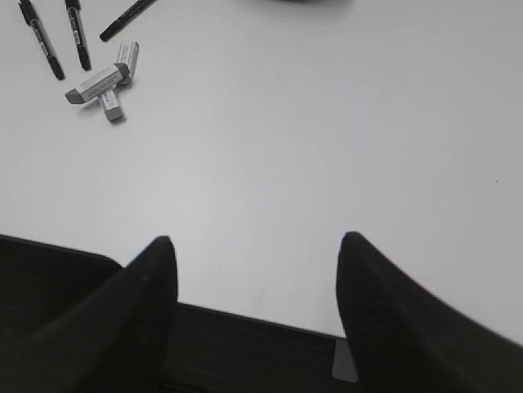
Operator: remaining fingertip advance to the eraser at pixel (108,100)? No need to be exact. Spell it out.
Robot: Thirty centimetres
Operator: camera to the slim black pen at pixel (118,24) distance pls
No need to be exact. Spell it out.
Robot: Forty-five centimetres
Operator: If you want to line up with the slim black pen at pixel (118,24), is it a left or a right move?
Robot: Left
Operator: In this picture, the eraser at pixel (108,100) is left of the gripper or right?
Robot: Left
Operator: Up-down offset from the TCP line to the slim black pen at pixel (118,24), per the wrist camera? No need to be exact. Spell it out.
Robot: Up five centimetres
